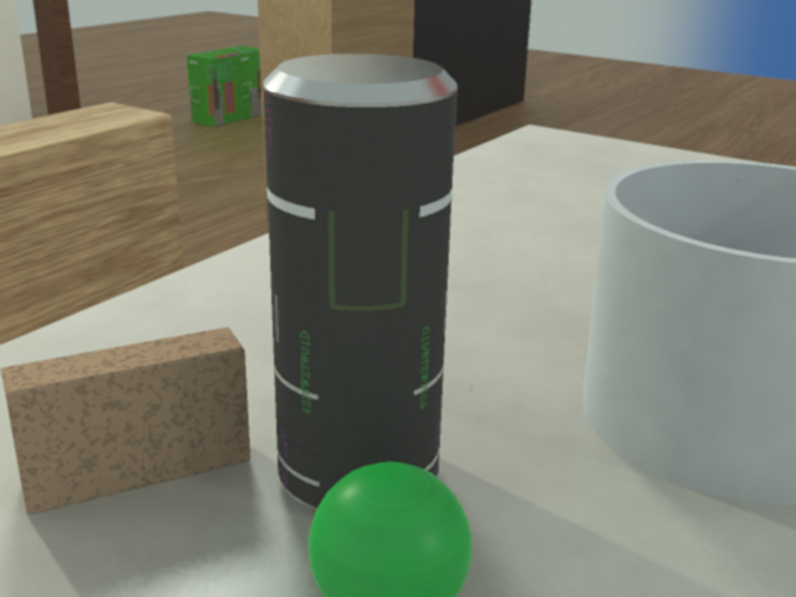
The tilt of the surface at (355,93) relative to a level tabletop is 45 deg.
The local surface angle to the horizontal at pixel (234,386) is 90 deg.
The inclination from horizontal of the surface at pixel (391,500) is 23 deg.
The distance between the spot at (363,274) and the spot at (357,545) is 7 cm.
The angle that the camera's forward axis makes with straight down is 66 deg.
